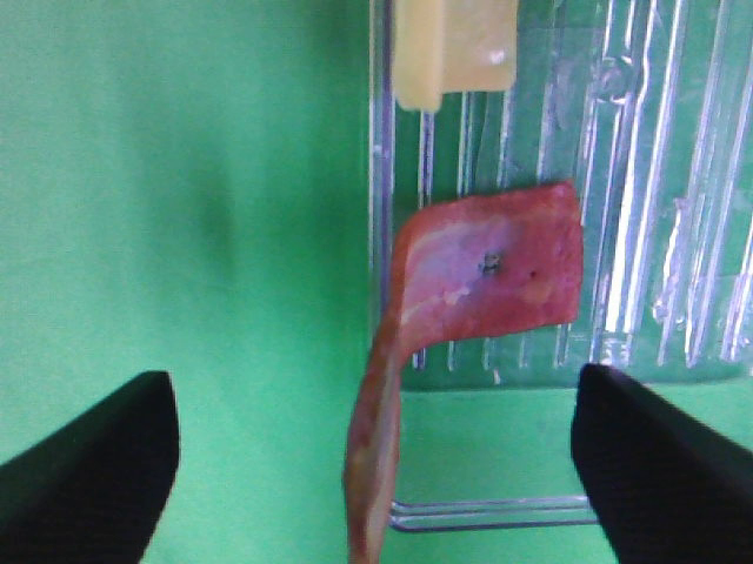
The straight-line distance between the gripper tips and the slice @ (487, 264) is 6.3 cm.
